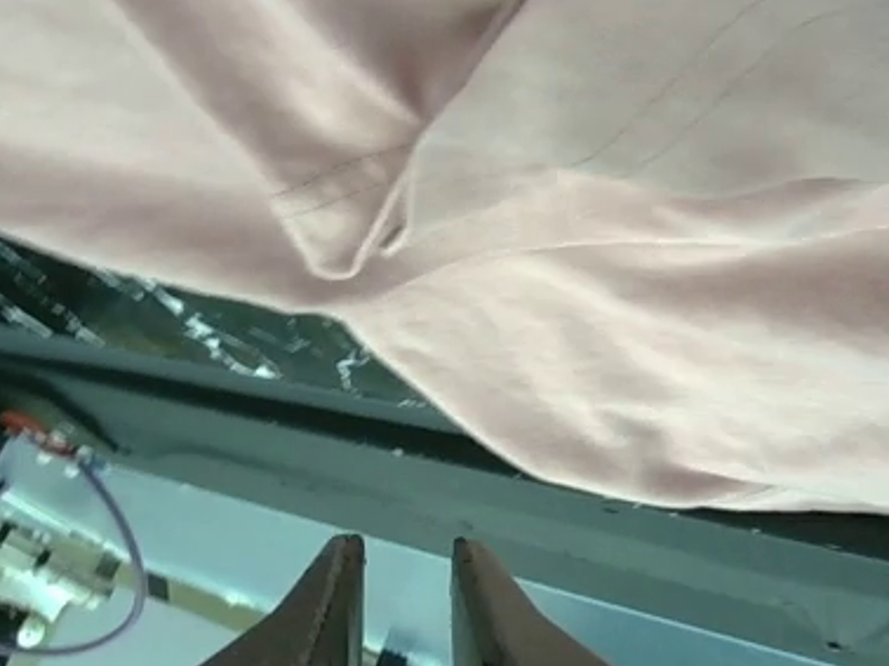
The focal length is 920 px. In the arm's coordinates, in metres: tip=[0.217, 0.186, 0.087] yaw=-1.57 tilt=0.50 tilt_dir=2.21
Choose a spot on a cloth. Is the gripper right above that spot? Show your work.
Cloth: pixel (732, 180)
Going straight down, the gripper lands at: (551, 231)
Error right in the picture: about 0.026 m
Error up in the picture: about 0.037 m
Picture right, in the arm's axes = (cos(yaw), sin(yaw)) = (cos(-1.57), sin(-1.57)) = (0.001, -1.000)
Picture up, in the arm's axes = (-sin(yaw), cos(yaw)) = (1.000, 0.001)
Move = error right * picture right + error up * picture up = 0.026 * (0.001, -1.000) + 0.037 * (1.000, 0.001) = (0.037, -0.026) m
New position = tip + move = (0.217, 0.186) + (0.037, -0.026) = (0.254, 0.160) m
Distance to move = sqrt(0.037^2 + (-0.026)^2) = 0.045 m
Lined up (within 0.02 m)? 0.045 >= 0.02, so no
